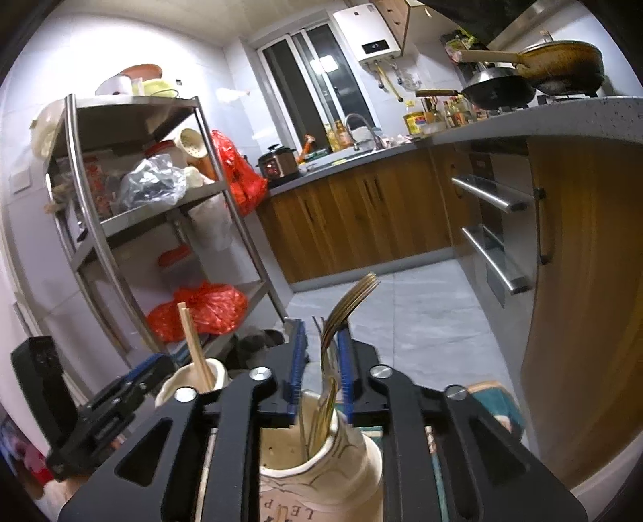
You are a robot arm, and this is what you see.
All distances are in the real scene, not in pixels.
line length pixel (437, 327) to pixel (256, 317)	101 centimetres
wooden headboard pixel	not in this picture
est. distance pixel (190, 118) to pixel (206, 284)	105 centimetres
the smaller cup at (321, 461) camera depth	12 centimetres
